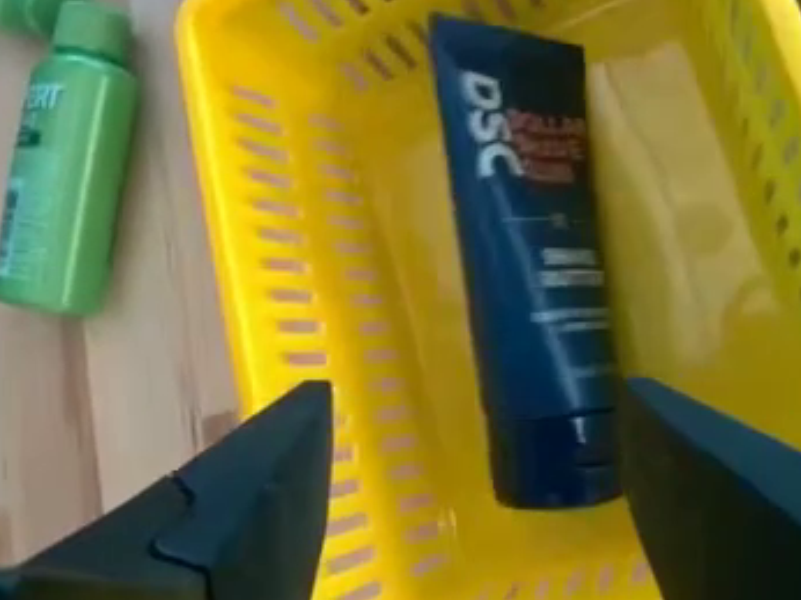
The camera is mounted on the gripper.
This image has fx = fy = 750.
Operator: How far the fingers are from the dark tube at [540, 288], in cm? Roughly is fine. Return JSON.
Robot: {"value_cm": 5}
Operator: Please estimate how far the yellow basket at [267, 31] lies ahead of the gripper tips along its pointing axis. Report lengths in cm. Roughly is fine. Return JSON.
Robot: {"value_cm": 8}
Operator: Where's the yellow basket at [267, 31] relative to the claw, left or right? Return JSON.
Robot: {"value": "left"}
